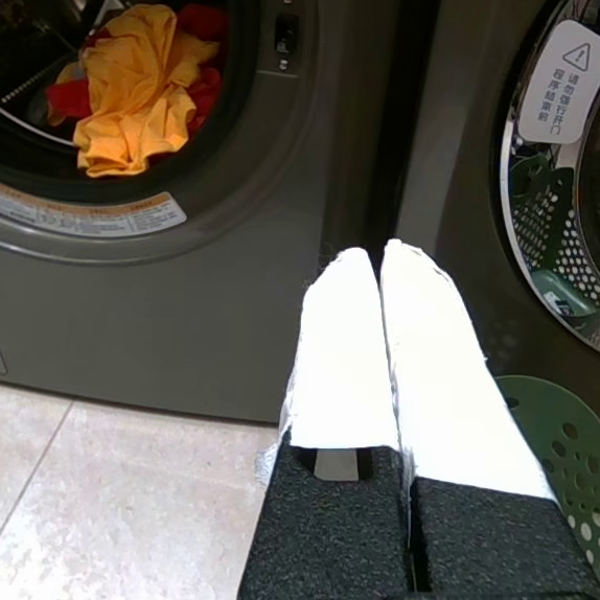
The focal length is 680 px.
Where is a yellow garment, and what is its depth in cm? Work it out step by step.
Pixel: (144, 61)
Edges: (110, 175), (164, 7)
Apparent size = sqrt((164 - 110)**2 + (175 - 7)**2) = 176 px
Physical size ~ 20.0 cm
Distance from the camera = focal length * physical size / apparent size = 680 * 20.0 / 176 = 77.3 cm
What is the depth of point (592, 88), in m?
0.525
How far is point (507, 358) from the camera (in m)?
0.750
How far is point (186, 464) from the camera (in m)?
0.929
